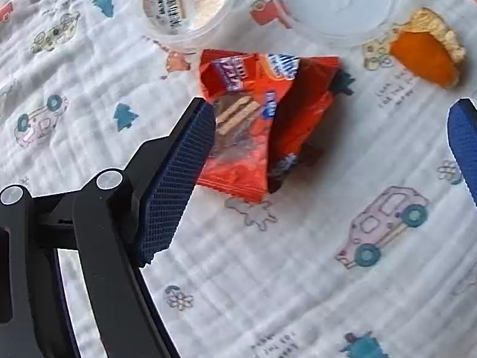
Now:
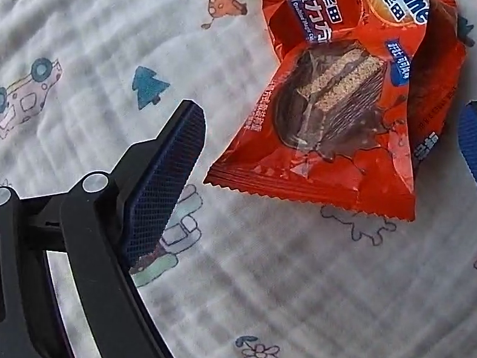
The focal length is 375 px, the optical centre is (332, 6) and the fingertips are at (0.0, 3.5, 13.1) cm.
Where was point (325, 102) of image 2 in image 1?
[223, 129]
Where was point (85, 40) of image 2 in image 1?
[84, 84]
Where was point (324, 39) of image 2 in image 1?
[237, 88]
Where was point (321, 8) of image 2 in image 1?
[233, 67]
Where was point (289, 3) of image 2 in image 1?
[214, 63]
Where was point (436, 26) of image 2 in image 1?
[308, 81]
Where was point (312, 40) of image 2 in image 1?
[229, 88]
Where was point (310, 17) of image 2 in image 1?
[227, 73]
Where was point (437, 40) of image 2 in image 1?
[308, 91]
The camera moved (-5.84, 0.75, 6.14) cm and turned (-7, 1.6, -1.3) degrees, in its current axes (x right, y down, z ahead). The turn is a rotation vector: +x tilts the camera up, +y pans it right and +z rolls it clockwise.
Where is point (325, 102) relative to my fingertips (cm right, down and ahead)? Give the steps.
Same point in image 1: (223, 129)
Lens distortion: too large to triangulate
Estimated depth ~ 11.6 cm
Right of the camera = (x - centre x) * depth / focal length = (325 - 332) * 11.6 / 375 = -0.2 cm
Down from the camera = (y - centre y) * depth / focal length = (102 - 6) * 11.6 / 375 = 3.0 cm
From the fingertips = (right, down, depth) - fingertips = (-0.2, 3.0, 11.6) - (0.0, 3.5, 13.1) = (-0.2, -0.5, -1.5) cm
Between the fingers? yes
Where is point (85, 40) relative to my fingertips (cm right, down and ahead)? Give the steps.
Same point in image 1: (84, 84)
Lens distortion: too large to triangulate
Estimated depth ~ 14.3 cm
Right of the camera ~ -11.3 cm
Down from the camera ~ 1.6 cm
From the fingertips = (right, down, depth) - fingertips = (-11.3, 1.6, 14.3) - (0.0, 3.5, 13.1) = (-11.3, -1.9, 1.2) cm
Between the fingers? no
